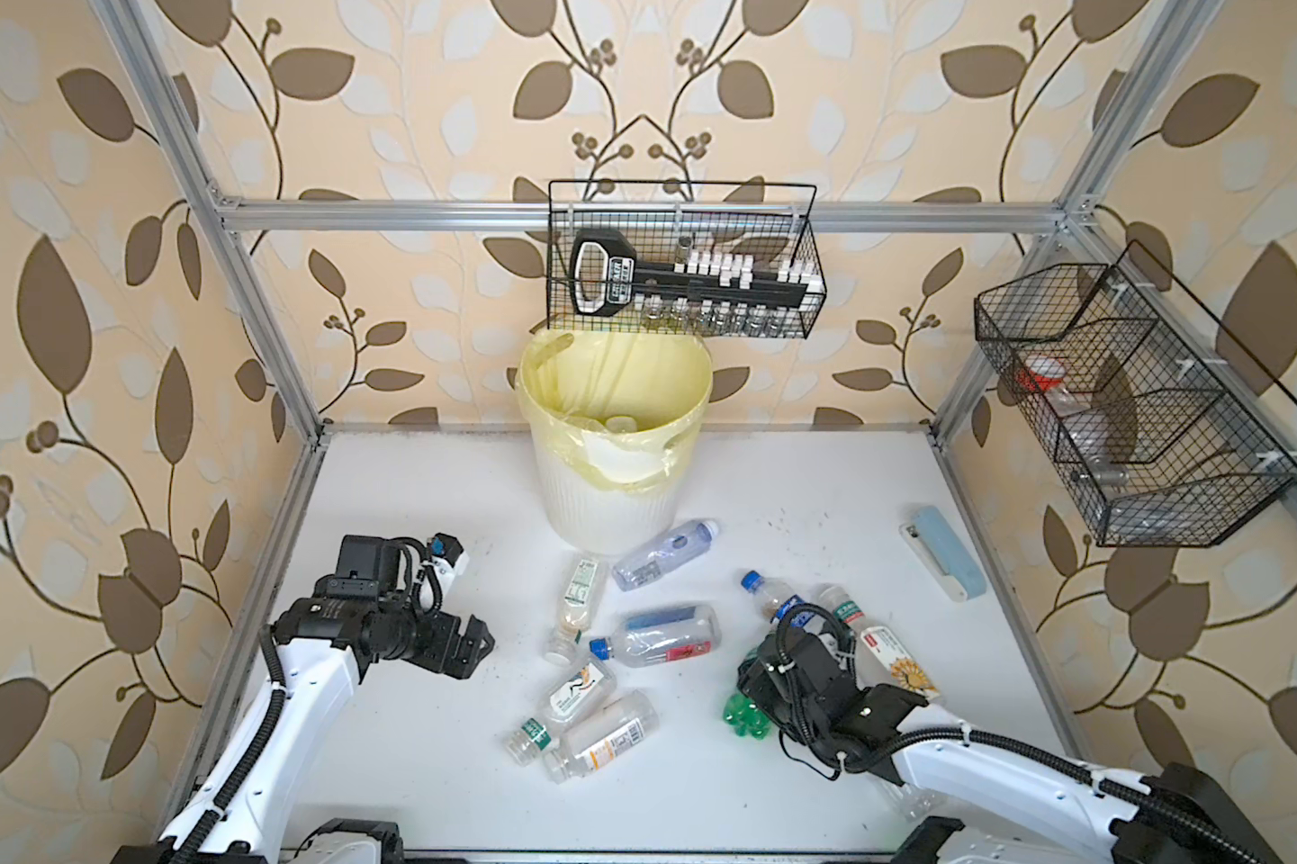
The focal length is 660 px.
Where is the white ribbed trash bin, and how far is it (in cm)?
(605, 490), 88.0 cm
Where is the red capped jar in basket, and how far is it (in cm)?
(1045, 373), 82.0 cm
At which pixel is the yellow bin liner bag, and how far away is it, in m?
(624, 409), 1.083 m
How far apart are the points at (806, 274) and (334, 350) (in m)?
0.766
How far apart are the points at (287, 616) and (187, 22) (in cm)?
72.1
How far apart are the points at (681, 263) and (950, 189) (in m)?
0.410
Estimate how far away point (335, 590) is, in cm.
63.9
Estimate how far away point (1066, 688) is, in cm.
94.9
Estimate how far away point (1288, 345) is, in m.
0.648
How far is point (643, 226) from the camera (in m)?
0.926
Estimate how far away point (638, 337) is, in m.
0.994
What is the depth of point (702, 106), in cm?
83.2
